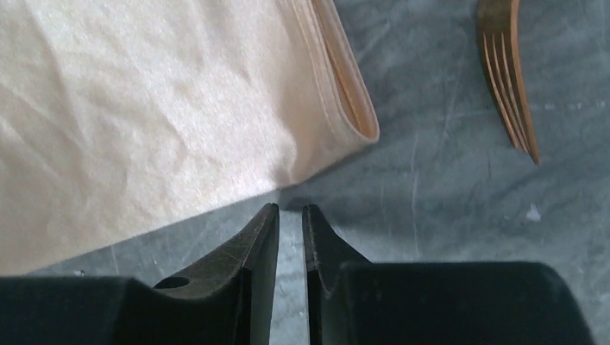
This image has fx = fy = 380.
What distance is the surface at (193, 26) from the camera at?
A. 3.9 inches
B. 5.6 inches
B.

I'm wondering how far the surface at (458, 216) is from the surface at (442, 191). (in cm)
1.1 centimeters.

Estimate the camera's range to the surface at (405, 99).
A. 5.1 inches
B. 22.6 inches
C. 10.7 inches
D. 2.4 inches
A.

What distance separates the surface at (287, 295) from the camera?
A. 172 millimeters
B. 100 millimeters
A.

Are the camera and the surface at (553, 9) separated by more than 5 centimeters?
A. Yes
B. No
A.

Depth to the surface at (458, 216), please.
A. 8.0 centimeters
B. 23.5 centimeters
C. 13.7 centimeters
C.

